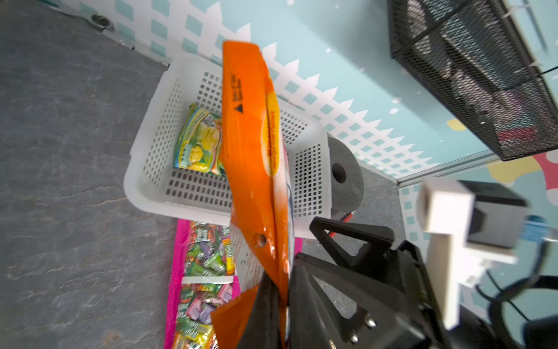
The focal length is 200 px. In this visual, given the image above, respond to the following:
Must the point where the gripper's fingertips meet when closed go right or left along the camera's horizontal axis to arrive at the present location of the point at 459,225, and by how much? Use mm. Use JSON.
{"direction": "right", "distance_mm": 107}

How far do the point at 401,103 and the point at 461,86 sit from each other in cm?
25.7

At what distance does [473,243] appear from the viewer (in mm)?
119

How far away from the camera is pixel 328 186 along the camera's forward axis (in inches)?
17.04

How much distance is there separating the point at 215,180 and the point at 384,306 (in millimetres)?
356

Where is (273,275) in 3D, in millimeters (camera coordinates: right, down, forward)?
(-3, 42, 81)

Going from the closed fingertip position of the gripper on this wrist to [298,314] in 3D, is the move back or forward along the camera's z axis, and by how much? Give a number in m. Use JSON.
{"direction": "back", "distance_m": 0.031}

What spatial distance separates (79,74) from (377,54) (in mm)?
568

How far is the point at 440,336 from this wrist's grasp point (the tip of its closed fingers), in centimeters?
11.5

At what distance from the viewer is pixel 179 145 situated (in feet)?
1.214

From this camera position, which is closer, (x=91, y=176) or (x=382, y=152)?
(x=91, y=176)

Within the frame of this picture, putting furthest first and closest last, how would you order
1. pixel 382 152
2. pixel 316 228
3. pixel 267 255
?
pixel 382 152, pixel 316 228, pixel 267 255

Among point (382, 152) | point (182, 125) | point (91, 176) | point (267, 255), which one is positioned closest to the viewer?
point (267, 255)

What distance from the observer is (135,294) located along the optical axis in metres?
0.288

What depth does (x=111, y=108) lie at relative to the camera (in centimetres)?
34.8

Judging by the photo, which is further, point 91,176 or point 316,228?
point 91,176

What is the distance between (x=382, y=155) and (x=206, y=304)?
69.7 centimetres

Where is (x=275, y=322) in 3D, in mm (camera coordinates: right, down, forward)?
(-2, 48, 65)

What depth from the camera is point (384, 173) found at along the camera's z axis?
2.731ft

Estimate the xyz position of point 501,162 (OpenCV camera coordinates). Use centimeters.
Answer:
(71.0, -2.1, 62.8)

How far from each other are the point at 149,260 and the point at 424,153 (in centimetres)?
83.8

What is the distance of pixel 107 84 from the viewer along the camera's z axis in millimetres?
357

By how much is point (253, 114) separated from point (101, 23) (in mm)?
526

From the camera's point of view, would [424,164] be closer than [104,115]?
No

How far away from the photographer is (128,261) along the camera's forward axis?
0.295 m

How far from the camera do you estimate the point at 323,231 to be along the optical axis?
0.209 metres

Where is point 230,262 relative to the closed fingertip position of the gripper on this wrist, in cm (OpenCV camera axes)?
(-8.9, 9.8, 23.7)
